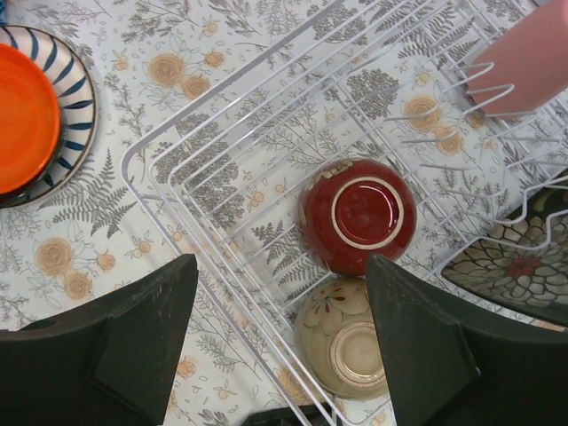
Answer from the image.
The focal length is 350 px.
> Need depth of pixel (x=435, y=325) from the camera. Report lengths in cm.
Pixel (x=435, y=325) sits about 8.2 cm away.
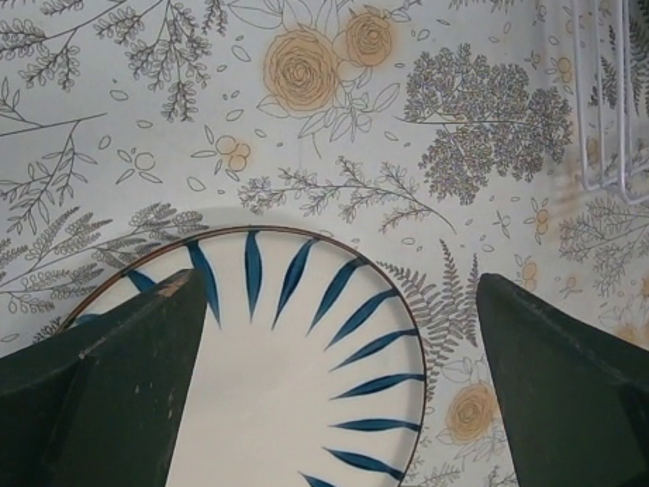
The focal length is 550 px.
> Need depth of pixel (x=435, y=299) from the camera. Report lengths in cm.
Pixel (x=435, y=299) sits about 32.5 cm away.
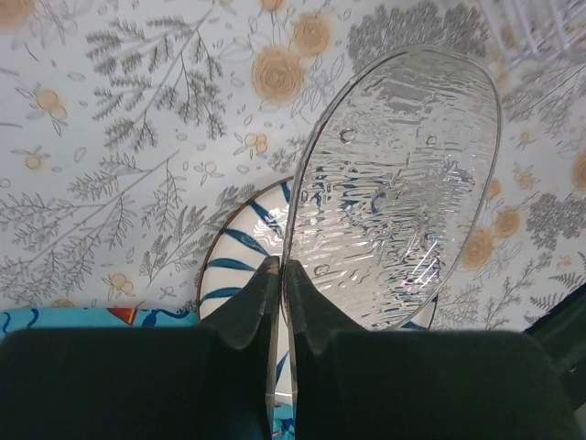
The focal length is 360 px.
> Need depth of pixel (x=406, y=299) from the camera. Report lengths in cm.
Pixel (x=406, y=299) sits about 18.7 cm away.
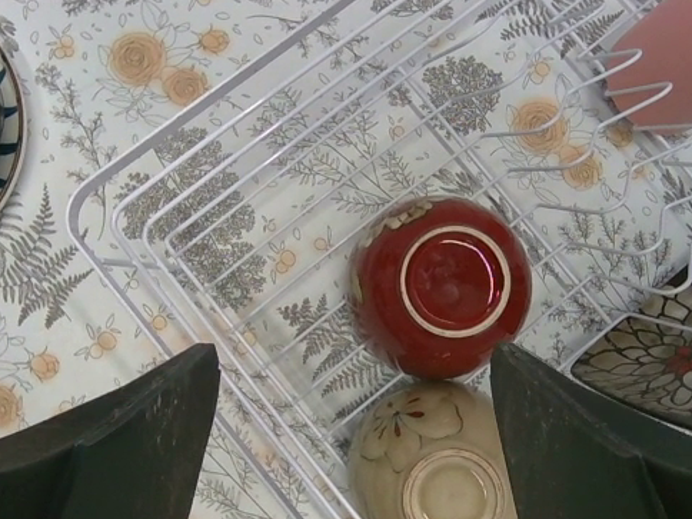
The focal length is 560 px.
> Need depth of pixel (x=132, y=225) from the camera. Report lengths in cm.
Pixel (x=132, y=225) sits about 38.7 cm away.
